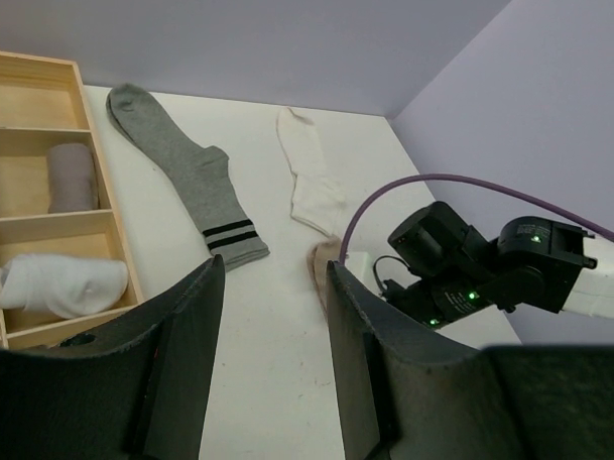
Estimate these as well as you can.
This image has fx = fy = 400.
Pushing it toward the image centre, which direction does the greyish roll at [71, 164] go: left or right?
right
Suppose the grey sock at [196, 167] stays put and the greyish roll gets nudged away from it. Seen from the camera, does the greyish roll slide right or left?
left
